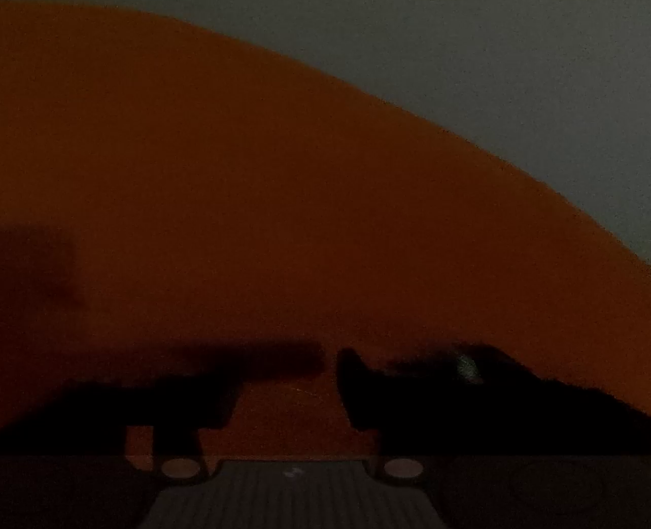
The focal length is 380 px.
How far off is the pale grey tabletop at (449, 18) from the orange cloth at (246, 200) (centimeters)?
30.2

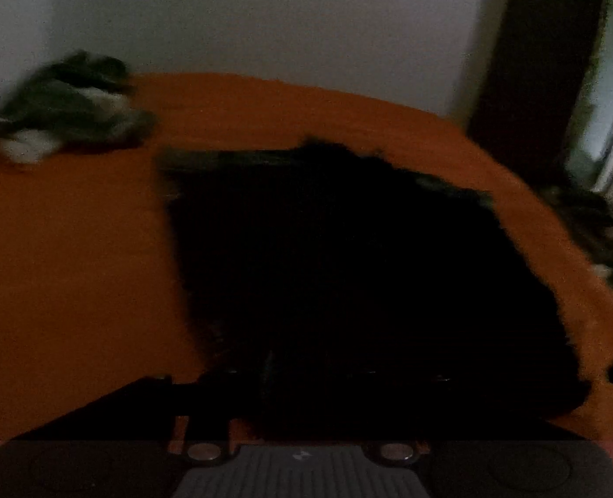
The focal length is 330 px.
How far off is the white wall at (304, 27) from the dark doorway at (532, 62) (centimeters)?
103.0

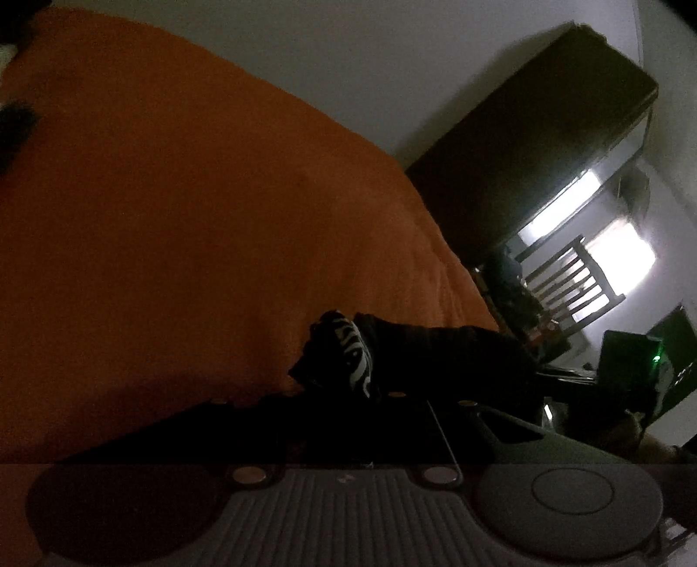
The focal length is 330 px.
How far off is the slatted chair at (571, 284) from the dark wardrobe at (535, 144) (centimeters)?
70.1

